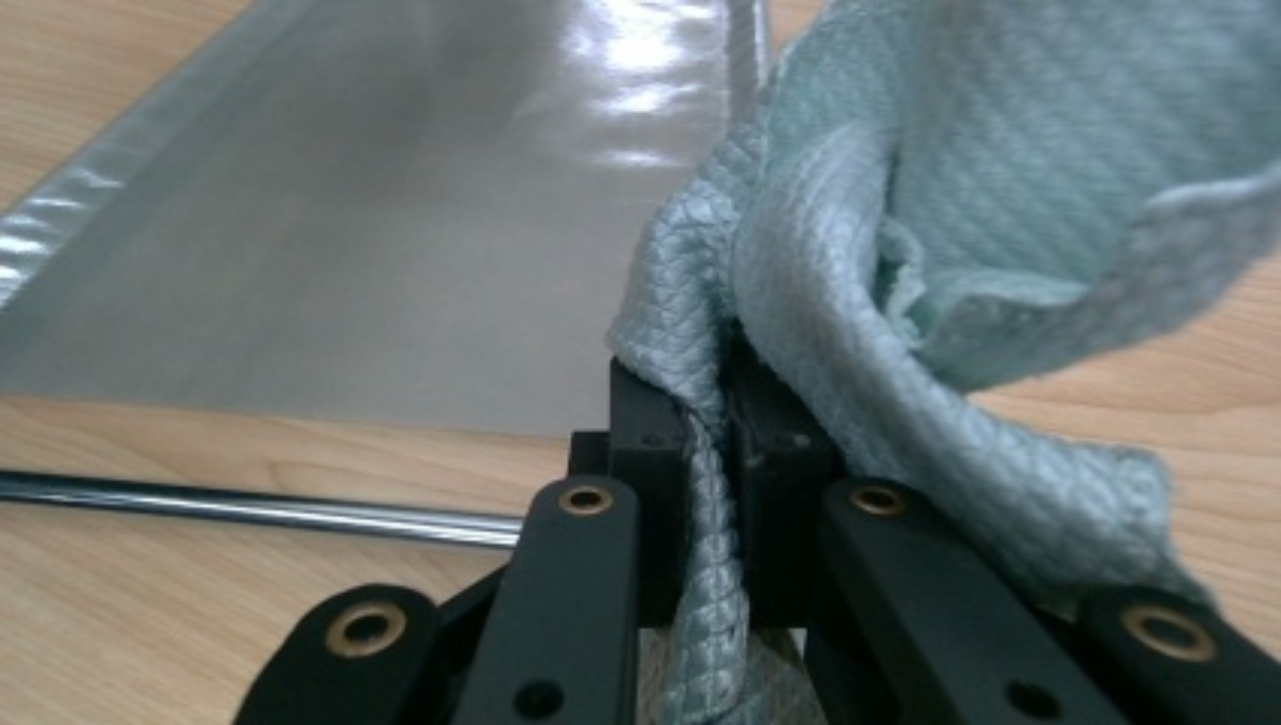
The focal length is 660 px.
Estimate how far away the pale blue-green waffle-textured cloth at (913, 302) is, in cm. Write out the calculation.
Physical size ≈ 6.4 cm
Edges: (623, 302), (1210, 302)
Size in the image = 1210 − 623 = 587 px
Distance = focal length × physical size / size in the image = 660 × 6.4 / 587 = 7.2 cm
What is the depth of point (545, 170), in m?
0.25
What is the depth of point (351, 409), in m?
0.18
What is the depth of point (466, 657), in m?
0.06
